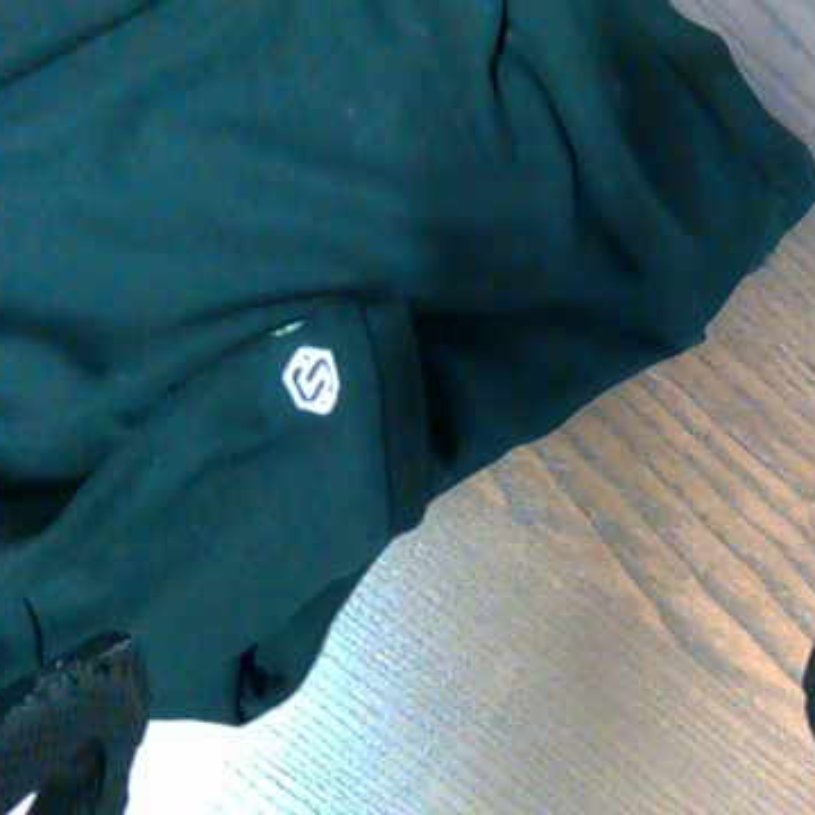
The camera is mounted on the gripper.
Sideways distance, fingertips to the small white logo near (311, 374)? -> left 1.9 inches
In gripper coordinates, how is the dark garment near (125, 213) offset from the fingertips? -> left 4.4 inches, then up 1.0 inches, then forward 6.5 inches
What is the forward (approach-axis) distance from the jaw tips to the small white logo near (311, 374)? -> approximately 4.8 inches
